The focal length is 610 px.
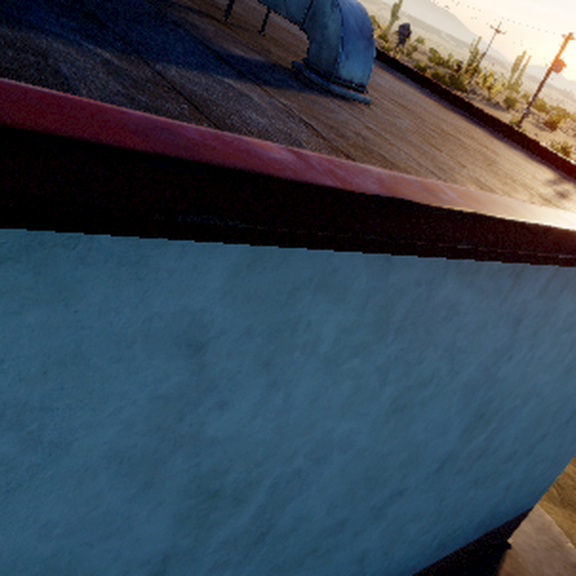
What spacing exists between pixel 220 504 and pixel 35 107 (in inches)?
86.3

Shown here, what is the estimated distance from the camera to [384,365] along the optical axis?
3263 millimetres

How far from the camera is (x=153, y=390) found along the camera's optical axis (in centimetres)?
237

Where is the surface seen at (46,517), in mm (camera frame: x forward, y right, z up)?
(2468, -903, -885)

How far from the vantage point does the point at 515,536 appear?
346 inches

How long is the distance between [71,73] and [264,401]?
1.57 metres

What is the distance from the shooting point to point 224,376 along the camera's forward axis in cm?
255

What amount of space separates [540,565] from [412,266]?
7.66 meters

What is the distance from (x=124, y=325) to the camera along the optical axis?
2.10m

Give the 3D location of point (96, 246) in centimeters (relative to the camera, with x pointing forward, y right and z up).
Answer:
(187, -54, 12)

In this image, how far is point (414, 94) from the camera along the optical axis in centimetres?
796

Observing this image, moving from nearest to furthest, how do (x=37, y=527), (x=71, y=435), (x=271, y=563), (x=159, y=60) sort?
(x=71, y=435), (x=37, y=527), (x=159, y=60), (x=271, y=563)

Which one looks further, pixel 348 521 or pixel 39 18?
pixel 348 521

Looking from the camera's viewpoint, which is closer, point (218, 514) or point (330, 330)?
point (330, 330)

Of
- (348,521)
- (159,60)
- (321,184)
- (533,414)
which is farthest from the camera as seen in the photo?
(533,414)

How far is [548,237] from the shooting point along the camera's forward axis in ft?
10.8

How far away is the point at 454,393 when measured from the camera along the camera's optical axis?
13.4 ft

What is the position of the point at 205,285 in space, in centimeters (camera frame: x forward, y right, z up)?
(219, -27, 1)

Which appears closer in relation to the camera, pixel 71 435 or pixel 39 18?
pixel 71 435

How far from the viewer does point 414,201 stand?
244 cm

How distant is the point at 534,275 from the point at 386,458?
1570mm

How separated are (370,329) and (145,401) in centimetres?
113

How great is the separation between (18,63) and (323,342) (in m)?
1.61
